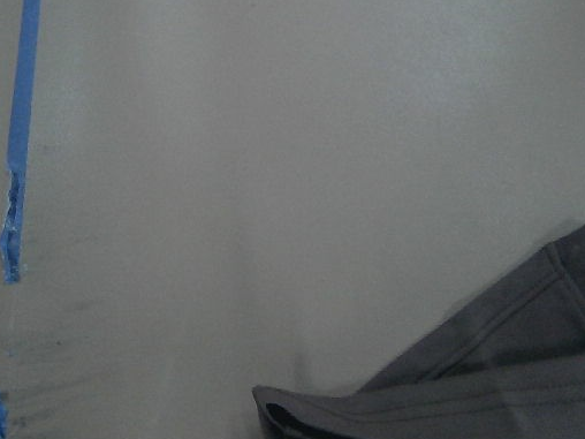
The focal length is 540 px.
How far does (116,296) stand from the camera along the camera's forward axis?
9.38 inches

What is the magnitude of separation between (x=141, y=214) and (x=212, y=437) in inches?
4.09

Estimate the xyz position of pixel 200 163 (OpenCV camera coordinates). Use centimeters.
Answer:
(-4.5, -2.8, 25.9)

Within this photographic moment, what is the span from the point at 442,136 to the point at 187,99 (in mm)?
129

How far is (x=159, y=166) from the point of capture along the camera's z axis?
0.26 metres

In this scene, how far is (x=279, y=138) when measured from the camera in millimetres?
264

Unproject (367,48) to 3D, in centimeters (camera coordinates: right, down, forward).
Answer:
(4.0, -9.0, 28.1)

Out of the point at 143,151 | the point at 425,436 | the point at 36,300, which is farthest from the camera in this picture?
the point at 143,151

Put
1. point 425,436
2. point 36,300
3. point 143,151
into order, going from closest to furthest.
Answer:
point 425,436, point 36,300, point 143,151

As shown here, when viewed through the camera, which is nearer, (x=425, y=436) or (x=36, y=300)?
(x=425, y=436)

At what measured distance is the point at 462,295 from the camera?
9.36 inches

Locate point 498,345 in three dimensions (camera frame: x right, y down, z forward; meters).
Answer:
(0.087, 0.053, 0.230)

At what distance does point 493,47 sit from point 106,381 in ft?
0.82

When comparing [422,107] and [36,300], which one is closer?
[36,300]

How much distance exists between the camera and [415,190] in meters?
0.25

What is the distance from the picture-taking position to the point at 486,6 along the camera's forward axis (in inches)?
11.41

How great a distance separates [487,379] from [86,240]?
0.611 feet

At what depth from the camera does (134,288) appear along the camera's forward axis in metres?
0.24

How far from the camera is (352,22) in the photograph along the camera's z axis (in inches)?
11.28

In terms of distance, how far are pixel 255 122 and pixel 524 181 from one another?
0.433ft

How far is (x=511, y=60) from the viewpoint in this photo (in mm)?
278

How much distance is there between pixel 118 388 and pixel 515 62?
0.813 feet

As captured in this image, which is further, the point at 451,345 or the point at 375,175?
the point at 375,175
